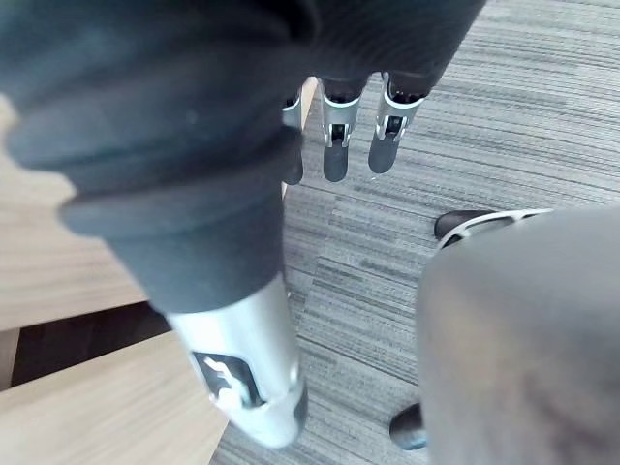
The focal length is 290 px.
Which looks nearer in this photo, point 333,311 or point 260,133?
point 260,133

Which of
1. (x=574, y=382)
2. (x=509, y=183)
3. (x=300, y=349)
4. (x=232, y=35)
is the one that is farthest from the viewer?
(x=300, y=349)

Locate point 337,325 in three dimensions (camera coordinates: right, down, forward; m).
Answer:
(0.072, 0.169, 0.602)

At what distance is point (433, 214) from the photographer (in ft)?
1.828

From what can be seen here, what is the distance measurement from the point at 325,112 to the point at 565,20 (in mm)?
652

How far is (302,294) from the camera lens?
626 mm

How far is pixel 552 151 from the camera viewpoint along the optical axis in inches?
19.68

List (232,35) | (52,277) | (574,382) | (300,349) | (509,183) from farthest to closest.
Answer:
(300,349)
(509,183)
(52,277)
(574,382)
(232,35)

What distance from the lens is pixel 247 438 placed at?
0.647 m

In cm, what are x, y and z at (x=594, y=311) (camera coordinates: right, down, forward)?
(12.4, 2.9, 12.3)

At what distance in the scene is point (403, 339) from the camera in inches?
22.19

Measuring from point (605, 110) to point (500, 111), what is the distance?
0.513 ft

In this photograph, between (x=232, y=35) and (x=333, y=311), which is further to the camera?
(x=333, y=311)

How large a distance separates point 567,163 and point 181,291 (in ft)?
2.171

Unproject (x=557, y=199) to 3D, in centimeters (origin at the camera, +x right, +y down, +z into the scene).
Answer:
(43.2, -7.4, 49.4)

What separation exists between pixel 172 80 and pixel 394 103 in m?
0.109

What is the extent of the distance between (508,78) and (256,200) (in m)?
0.676

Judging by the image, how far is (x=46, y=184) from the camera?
8.85 inches

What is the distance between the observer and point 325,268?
0.614 metres

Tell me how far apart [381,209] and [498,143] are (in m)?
0.232

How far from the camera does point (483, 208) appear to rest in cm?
53.1

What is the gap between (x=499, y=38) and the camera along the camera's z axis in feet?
1.737

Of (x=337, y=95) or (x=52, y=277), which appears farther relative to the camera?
(x=52, y=277)
